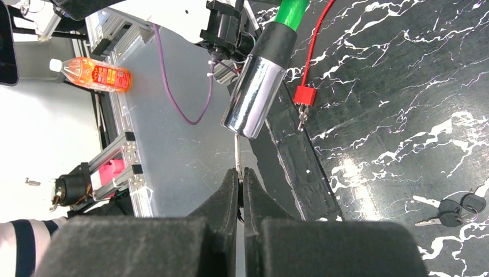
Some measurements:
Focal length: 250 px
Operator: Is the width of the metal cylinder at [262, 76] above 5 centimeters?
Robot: No
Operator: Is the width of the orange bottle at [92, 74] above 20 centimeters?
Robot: No
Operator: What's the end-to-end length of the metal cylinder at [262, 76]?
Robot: About 3.8 centimeters
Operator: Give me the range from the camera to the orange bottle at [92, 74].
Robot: About 68.6 centimeters
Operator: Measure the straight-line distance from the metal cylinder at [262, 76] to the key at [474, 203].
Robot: About 37.2 centimeters
